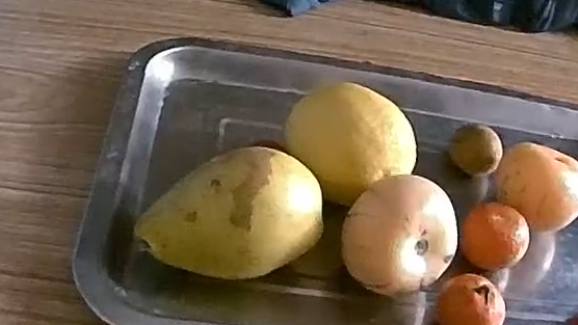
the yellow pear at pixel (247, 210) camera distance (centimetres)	29.1
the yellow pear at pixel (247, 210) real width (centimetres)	6.6
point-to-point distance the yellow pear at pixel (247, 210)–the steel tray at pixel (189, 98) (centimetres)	13.5
